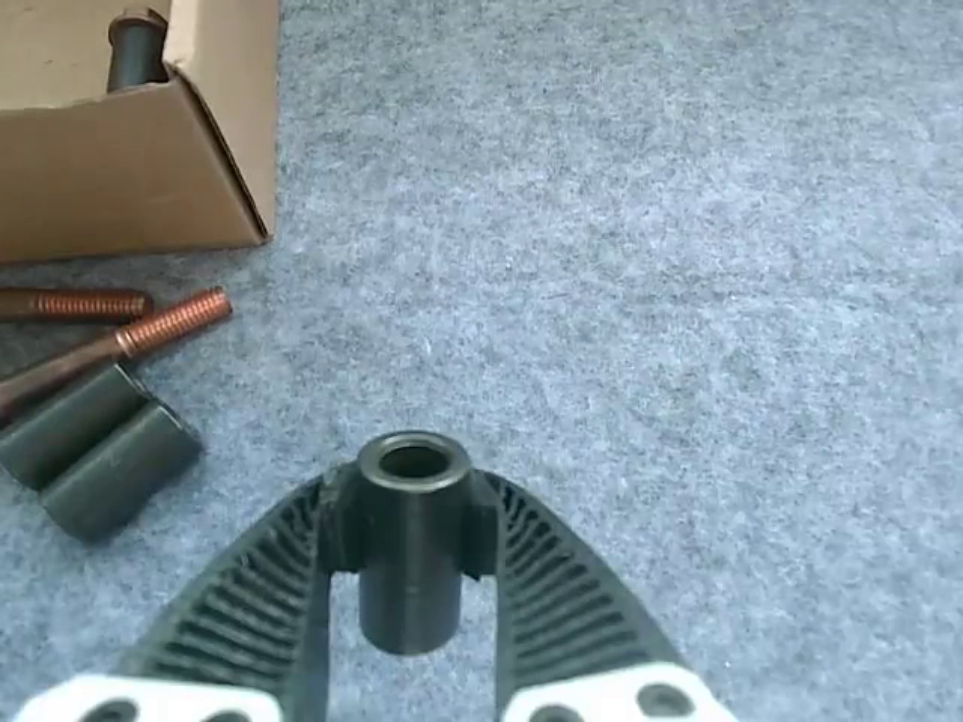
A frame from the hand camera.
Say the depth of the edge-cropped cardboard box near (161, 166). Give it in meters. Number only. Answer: 0.16
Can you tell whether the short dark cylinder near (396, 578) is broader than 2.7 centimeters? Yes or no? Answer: no
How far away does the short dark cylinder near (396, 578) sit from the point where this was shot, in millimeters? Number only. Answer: 113
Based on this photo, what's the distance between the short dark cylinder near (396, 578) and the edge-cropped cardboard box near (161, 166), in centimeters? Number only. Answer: 12
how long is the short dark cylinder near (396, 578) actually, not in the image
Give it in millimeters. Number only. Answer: 39
